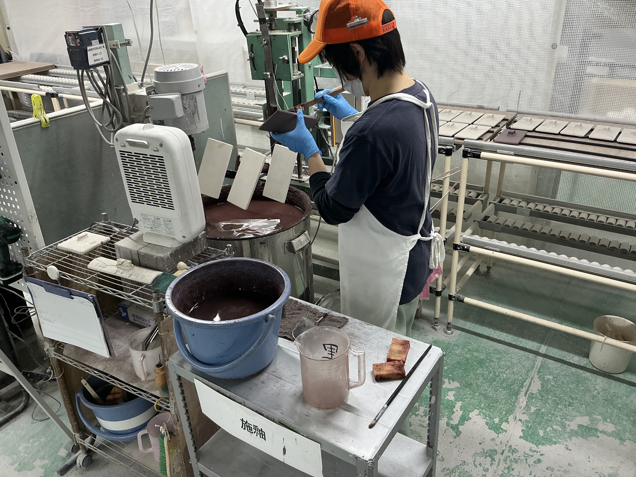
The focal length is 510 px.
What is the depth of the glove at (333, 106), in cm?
154.0
